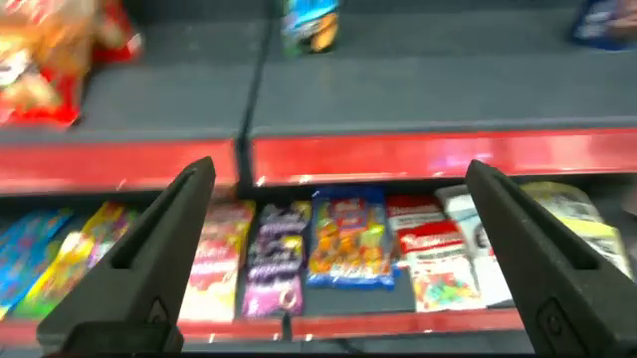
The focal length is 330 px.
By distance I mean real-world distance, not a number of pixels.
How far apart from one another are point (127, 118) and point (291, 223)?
436 mm

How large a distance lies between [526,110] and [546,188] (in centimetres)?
57.5

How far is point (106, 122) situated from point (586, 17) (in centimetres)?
54.2

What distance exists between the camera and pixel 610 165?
0.952ft

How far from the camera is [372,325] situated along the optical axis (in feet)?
1.93

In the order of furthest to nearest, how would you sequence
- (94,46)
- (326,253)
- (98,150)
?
(326,253)
(94,46)
(98,150)

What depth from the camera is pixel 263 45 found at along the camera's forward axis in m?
0.42

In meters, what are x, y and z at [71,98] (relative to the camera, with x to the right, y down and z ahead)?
(-0.241, -0.086, 0.317)

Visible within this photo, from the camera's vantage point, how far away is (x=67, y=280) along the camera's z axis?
63.6cm

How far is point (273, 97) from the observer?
1.063 ft

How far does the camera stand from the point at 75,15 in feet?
1.16

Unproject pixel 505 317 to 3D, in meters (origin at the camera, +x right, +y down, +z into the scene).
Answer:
(0.343, 0.240, 0.595)

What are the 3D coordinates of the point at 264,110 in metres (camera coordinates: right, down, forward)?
(-0.050, -0.071, 0.306)

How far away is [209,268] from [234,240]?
2.77 inches

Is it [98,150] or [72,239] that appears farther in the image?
[72,239]

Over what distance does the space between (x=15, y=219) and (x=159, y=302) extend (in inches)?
36.82

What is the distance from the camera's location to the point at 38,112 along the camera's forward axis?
305 mm

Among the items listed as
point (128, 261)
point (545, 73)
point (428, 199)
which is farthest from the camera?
point (428, 199)

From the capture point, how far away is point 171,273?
0.296ft

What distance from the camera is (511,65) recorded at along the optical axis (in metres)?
0.36

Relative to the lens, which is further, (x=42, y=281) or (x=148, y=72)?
(x=42, y=281)

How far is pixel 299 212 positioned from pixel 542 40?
510 millimetres

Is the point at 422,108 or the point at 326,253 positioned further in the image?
the point at 326,253
